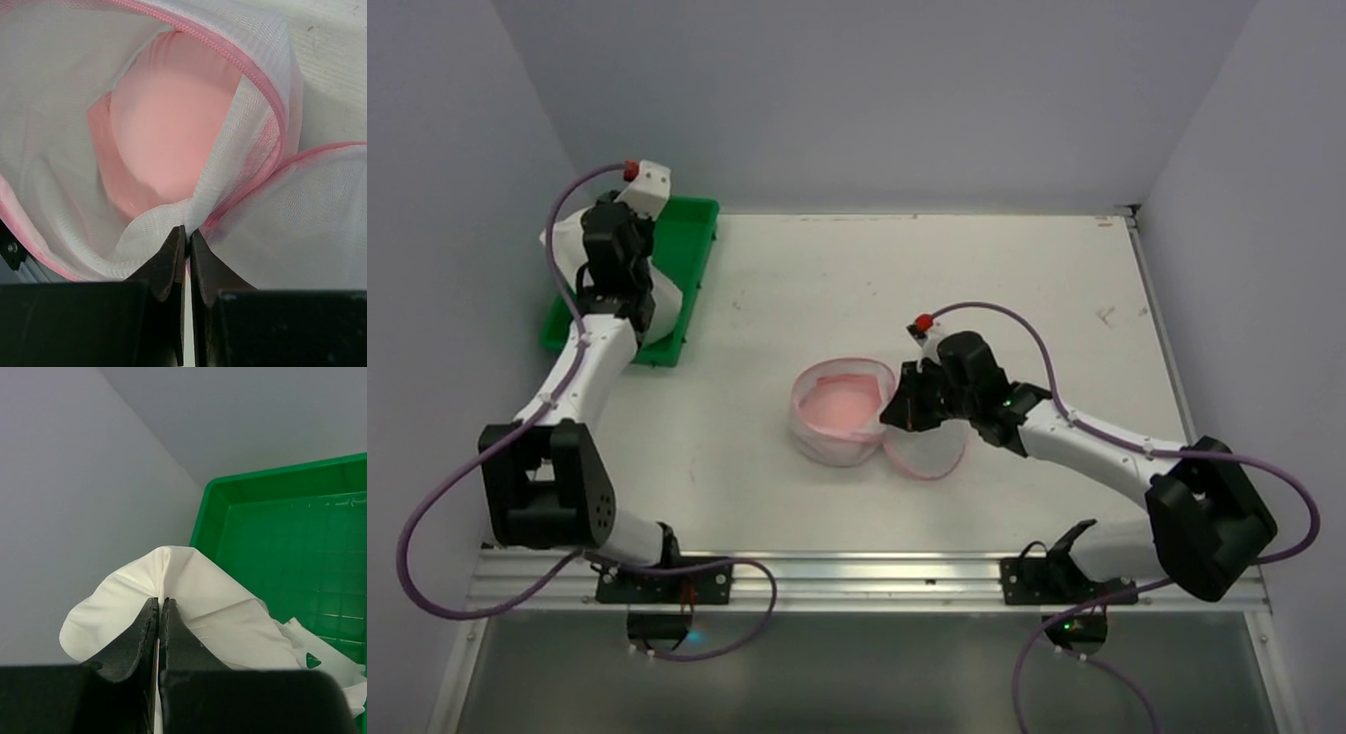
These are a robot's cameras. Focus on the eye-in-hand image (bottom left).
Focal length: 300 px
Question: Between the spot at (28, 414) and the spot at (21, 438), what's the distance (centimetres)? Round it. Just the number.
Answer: 3

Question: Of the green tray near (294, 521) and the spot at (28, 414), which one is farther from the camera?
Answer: green tray near (294, 521)

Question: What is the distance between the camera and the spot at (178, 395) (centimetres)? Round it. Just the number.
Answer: 40

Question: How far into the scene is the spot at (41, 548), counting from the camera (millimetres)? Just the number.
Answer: 310

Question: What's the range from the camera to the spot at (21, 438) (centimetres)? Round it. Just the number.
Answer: 30

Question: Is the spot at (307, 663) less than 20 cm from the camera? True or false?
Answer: false

